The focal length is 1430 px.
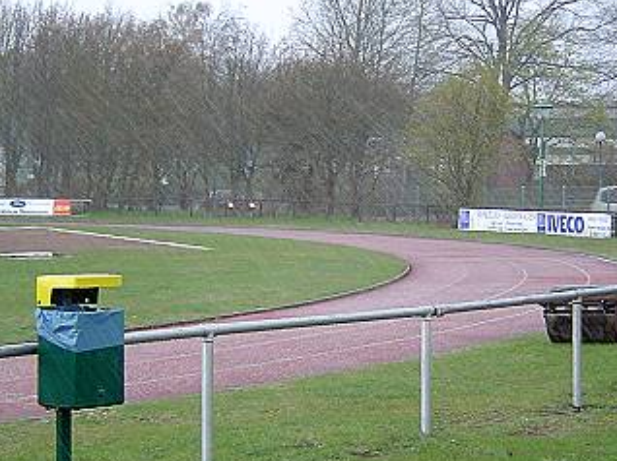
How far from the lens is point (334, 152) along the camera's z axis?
78.7m

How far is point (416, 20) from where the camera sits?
79.8 meters

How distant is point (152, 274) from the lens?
116ft

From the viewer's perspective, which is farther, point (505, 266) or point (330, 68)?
point (330, 68)

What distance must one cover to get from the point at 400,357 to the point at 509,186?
5467 cm

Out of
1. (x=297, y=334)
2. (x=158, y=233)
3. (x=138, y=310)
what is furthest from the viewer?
(x=158, y=233)

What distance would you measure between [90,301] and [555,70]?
7000cm

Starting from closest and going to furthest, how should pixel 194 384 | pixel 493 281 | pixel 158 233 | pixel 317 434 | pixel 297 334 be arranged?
pixel 317 434 < pixel 194 384 < pixel 297 334 < pixel 493 281 < pixel 158 233

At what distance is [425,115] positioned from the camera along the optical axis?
6660 cm

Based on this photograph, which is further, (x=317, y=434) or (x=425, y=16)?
(x=425, y=16)

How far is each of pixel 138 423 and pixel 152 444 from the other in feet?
4.47

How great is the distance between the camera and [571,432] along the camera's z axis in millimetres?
10998

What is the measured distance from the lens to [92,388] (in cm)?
805

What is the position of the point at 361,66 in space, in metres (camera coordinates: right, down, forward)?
(2.93, -8.97, 78.75)

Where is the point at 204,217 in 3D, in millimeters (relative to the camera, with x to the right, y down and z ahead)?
(-5780, -694, 79896)

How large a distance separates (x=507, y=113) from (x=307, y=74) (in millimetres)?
17049

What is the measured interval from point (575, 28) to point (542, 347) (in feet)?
202

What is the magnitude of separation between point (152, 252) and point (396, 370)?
97.5ft

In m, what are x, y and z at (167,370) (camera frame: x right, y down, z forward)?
(-1.65, 1.65, 16.73)

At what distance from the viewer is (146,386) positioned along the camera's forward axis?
15397 millimetres

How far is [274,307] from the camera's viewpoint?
84.2ft

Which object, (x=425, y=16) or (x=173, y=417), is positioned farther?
(x=425, y=16)

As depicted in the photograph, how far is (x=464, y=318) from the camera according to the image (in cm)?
2330
